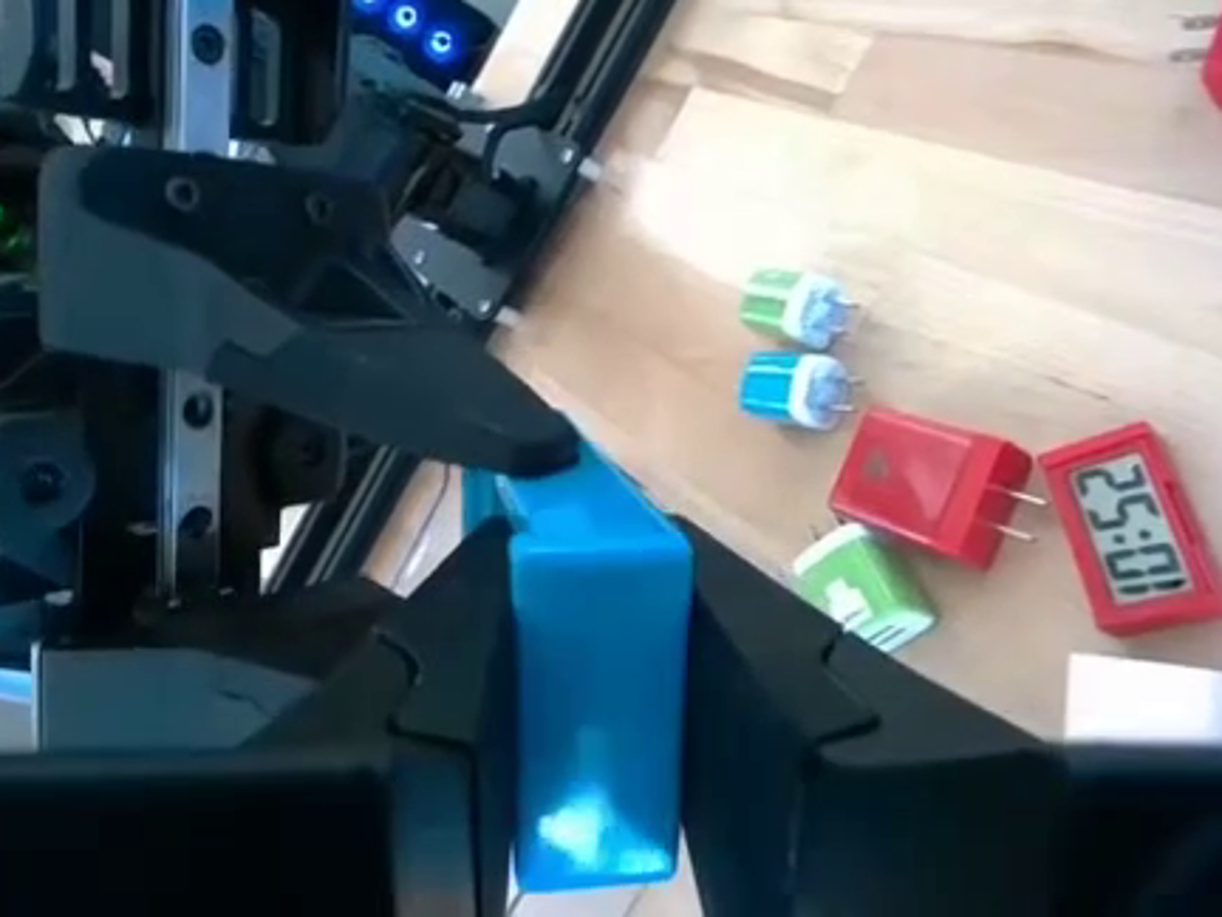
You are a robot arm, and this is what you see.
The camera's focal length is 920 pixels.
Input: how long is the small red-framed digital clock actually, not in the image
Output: ~63 mm
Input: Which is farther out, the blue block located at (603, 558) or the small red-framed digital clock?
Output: the small red-framed digital clock
